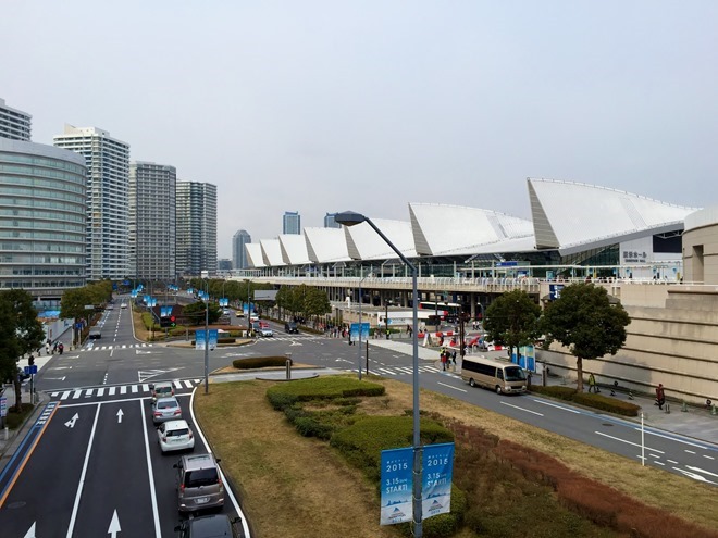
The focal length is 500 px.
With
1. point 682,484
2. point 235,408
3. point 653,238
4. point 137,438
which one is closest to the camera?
point 682,484

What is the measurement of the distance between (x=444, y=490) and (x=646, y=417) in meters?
22.9

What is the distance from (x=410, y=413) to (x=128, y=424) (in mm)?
15376

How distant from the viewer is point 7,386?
124ft

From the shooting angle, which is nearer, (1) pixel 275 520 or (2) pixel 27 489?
(1) pixel 275 520

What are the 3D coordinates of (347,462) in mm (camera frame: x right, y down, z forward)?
(-450, 7622, 19875)

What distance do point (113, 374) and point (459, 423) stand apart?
32.4 m

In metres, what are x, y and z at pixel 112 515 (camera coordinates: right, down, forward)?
(-7.85, 7.87, 16.09)

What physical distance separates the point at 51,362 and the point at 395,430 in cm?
4530

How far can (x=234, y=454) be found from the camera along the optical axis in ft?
69.2

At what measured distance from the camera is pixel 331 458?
2039cm

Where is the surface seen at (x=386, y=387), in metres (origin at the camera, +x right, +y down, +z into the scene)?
(1.99, 8.50, 36.19)

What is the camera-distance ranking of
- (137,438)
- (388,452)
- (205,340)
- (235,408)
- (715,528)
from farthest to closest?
1. (205,340)
2. (235,408)
3. (137,438)
4. (715,528)
5. (388,452)

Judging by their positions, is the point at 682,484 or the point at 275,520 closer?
the point at 275,520

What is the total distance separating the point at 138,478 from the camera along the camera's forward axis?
760 inches

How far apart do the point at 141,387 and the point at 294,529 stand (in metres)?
27.7

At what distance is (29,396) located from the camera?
3500 cm

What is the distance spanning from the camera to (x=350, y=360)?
52.2 meters

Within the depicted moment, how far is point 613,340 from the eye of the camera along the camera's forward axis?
104 feet

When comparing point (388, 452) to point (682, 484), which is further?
point (682, 484)

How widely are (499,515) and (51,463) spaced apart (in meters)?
18.4

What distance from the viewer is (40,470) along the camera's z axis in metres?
20.6

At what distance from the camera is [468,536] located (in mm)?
13984
